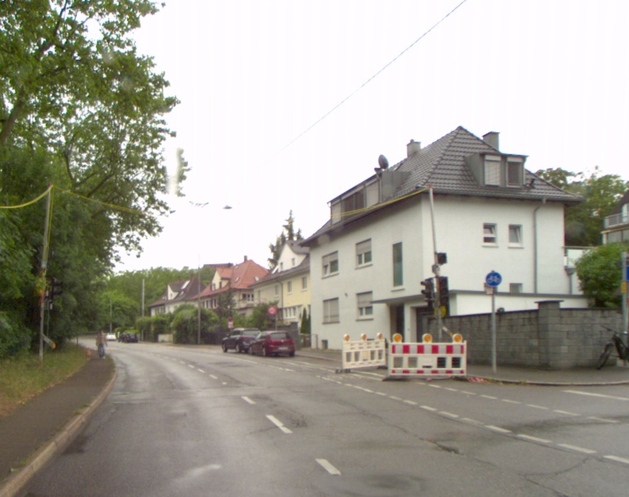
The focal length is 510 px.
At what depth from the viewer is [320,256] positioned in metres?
35.9

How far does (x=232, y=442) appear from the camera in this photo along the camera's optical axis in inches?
284

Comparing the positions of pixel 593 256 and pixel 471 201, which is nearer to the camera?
pixel 593 256

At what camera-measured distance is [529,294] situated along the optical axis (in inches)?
1097

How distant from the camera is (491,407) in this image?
10738mm

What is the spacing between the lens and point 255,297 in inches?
2393

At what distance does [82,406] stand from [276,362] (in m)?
15.1

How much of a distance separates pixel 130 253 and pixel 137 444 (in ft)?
79.8

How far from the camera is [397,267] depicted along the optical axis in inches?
1084

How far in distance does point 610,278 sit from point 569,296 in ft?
4.88

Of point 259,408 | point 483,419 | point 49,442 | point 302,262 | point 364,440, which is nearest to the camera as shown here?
point 49,442

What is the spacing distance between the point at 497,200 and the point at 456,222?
2.49 meters

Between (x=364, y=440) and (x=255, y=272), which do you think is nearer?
(x=364, y=440)

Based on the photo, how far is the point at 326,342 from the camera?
34.9m

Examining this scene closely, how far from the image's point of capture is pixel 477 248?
27.0m

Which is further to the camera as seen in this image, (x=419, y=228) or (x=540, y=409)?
(x=419, y=228)

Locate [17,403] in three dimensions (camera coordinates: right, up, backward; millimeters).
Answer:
(-5846, -2970, -8855)

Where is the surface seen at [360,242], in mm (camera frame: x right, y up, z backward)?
(2311, 223, -31165)

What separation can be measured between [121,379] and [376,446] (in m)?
11.8

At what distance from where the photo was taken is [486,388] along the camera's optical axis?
1400 cm

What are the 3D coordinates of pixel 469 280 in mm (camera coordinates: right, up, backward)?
(6982, -1677, -26575)

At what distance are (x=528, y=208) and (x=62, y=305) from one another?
22.5 m

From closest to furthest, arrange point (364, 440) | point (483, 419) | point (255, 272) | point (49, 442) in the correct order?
point (49, 442) < point (364, 440) < point (483, 419) < point (255, 272)
